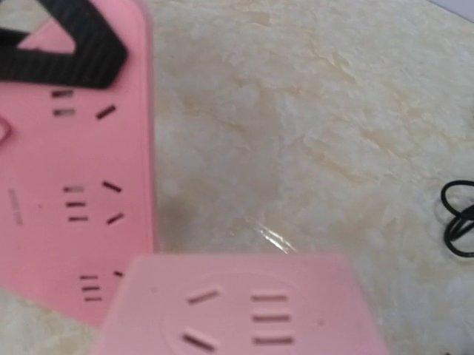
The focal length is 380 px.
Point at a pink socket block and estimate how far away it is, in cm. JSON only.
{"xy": [297, 305], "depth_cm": 7.5}
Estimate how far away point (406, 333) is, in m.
0.254
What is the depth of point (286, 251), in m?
0.287
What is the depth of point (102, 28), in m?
0.105
